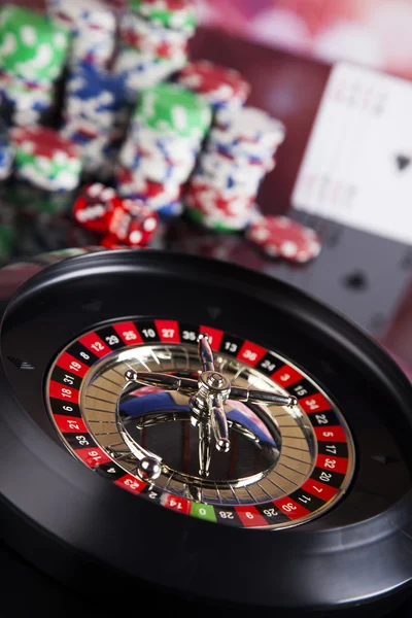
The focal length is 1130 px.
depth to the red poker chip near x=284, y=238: 636mm
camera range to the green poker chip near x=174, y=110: 591mm
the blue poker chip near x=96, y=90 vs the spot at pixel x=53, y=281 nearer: the spot at pixel x=53, y=281
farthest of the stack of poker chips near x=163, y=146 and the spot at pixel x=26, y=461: the stack of poker chips near x=163, y=146
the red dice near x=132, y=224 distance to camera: 578mm
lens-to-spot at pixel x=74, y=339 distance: 456mm
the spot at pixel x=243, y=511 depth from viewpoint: 413mm
